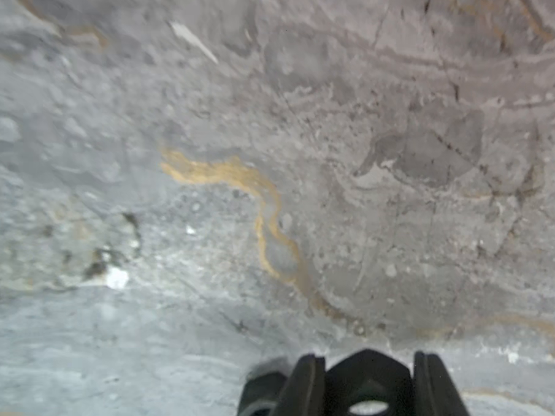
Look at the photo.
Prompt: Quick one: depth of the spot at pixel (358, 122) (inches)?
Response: Approximately 4.3in

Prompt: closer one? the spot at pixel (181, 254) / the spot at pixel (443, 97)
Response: The spot at pixel (443, 97)

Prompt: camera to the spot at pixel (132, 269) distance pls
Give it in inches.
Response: Approximately 5.2in

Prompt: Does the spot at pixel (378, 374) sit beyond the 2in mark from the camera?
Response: Yep

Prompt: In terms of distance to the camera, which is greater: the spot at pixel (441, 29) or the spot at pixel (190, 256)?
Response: The spot at pixel (190, 256)

